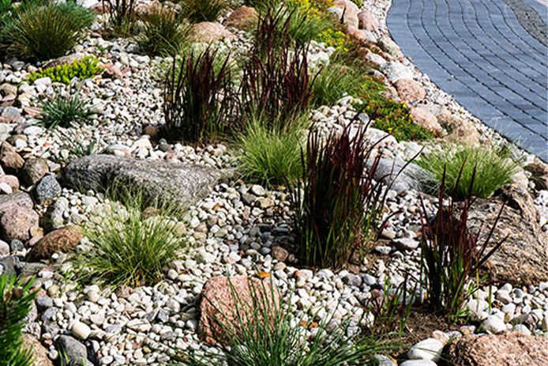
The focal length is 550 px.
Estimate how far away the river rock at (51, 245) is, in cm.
322.5
